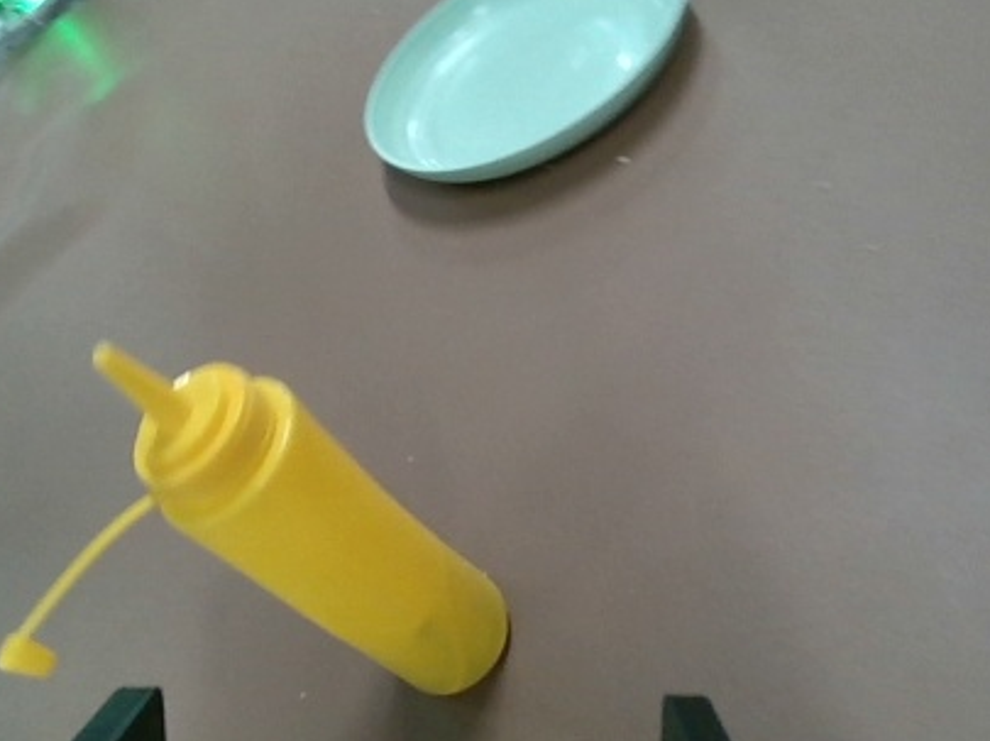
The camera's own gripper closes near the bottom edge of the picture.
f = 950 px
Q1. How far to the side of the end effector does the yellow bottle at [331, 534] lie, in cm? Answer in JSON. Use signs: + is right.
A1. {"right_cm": -3.1}

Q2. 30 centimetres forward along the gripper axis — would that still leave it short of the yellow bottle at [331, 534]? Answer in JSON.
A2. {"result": false}

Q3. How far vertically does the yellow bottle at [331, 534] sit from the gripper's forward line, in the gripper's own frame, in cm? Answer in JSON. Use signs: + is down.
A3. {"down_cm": -0.3}

